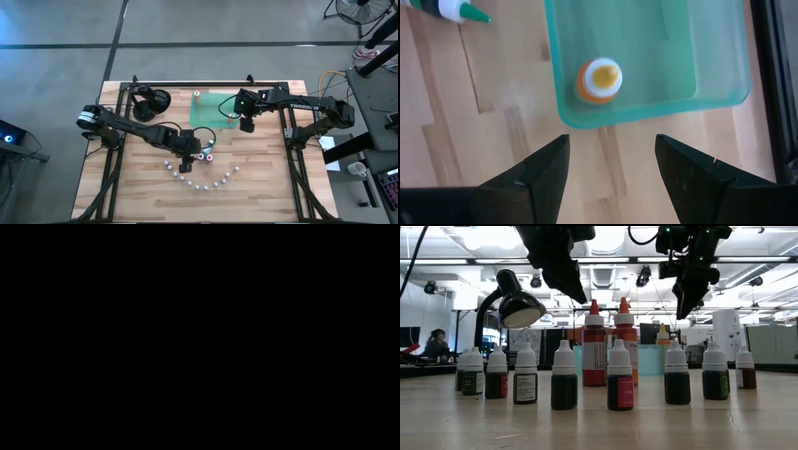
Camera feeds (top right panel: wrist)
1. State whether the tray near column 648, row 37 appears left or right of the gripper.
right
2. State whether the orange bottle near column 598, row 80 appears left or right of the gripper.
left
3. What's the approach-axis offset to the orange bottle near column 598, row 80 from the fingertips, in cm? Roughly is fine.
4cm
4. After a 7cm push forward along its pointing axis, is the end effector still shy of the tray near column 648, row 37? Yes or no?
yes
